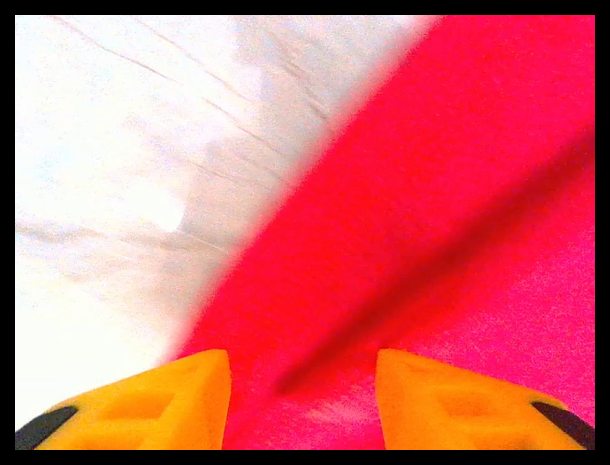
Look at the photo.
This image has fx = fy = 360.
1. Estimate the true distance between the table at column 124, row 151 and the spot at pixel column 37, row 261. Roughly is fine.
roughly 4 cm
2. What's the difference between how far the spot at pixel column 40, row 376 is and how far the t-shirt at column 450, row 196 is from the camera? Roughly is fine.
About 3 cm further away.
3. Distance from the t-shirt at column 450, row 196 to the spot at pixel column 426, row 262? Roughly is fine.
Approximately 2 cm.
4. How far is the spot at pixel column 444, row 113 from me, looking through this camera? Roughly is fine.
Somewhere near 7 cm.
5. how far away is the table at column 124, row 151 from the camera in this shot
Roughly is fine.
8 cm from the camera.
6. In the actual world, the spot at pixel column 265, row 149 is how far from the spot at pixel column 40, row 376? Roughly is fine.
The distance is about 10 cm.
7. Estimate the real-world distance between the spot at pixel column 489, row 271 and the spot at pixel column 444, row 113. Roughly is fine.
It comes to 4 cm.
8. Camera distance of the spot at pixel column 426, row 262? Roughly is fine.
Looks like 9 cm.
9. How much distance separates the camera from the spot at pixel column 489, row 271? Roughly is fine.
I'd say 9 cm.
